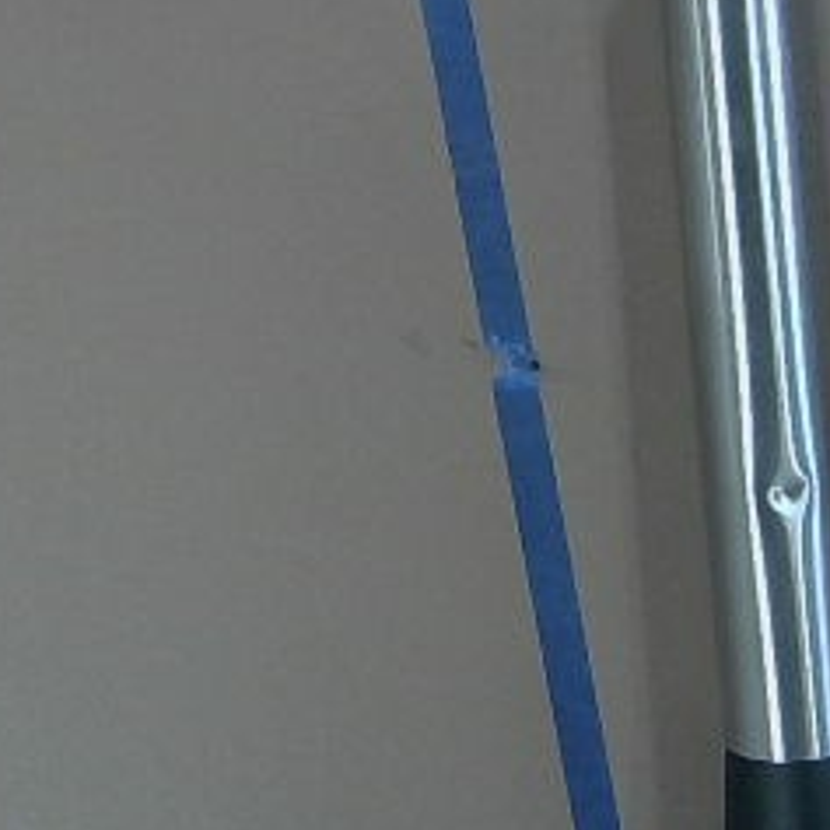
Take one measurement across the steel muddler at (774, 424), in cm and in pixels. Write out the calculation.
Physical size ≈ 2.5 cm
Opposite edges: (705, 431), (827, 419)
Apparent size = √((827 − 705)² + (431 − 419)²) = 123 px
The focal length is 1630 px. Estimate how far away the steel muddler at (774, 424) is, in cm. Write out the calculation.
Distance from the camera = focal length × physical size ÷ apparent size = 1630 × 2.5 ÷ 123 = 33.1 cm
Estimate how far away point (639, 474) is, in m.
0.351
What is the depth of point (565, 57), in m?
0.346
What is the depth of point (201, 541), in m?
0.354
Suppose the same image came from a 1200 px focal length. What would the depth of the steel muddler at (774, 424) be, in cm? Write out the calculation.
Distance from the camera = focal length × physical size ÷ apparent size = 1200 × 2.5 ÷ 123 = 24.4 cm
